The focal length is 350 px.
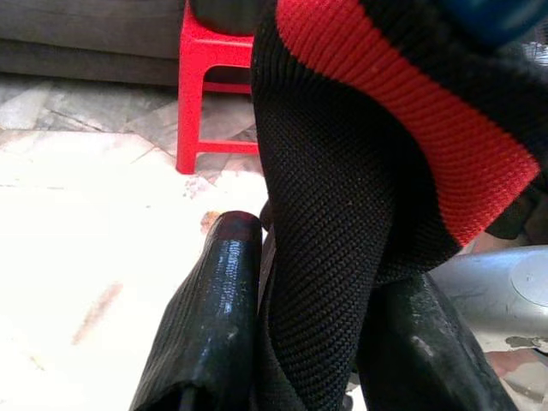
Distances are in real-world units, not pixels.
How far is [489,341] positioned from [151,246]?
827 millimetres

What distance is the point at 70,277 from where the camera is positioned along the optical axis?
0.860 m

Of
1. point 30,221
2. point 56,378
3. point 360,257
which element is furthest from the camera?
point 30,221

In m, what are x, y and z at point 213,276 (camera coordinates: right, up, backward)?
(-0.011, -0.013, -0.063)

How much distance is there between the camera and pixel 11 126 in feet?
3.639

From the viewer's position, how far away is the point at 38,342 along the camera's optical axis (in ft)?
2.511

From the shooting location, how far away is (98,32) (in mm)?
1051

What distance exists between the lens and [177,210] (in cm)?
103.3

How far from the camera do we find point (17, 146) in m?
1.065

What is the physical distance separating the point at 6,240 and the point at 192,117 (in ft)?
1.908

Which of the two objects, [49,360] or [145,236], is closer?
[49,360]

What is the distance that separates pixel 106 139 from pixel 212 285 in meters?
1.231

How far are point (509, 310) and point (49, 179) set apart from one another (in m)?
1.138

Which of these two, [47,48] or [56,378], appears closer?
[56,378]

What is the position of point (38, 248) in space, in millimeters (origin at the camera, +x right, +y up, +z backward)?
(-616, -111, -889)

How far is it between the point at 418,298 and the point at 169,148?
1189mm

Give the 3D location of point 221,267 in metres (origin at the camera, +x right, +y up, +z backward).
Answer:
(-0.010, -0.012, -0.065)

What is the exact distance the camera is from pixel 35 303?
31.98 inches

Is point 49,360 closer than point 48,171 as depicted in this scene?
Yes

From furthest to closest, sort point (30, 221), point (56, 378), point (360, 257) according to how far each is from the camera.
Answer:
point (30, 221) > point (56, 378) > point (360, 257)

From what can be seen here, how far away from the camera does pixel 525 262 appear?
31.9cm

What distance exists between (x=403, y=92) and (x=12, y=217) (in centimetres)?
113.8

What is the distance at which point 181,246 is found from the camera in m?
0.963
